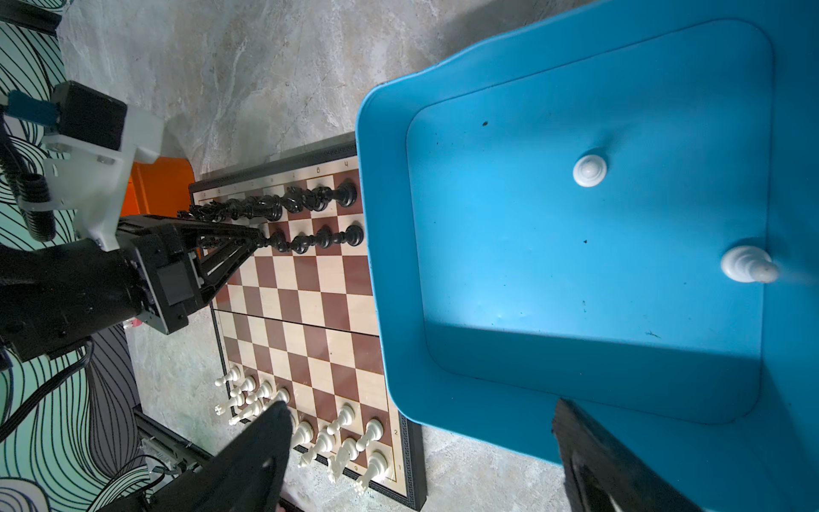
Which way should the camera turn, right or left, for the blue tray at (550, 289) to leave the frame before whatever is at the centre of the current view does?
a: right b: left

b: left

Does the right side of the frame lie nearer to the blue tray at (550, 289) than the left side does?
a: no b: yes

b: yes

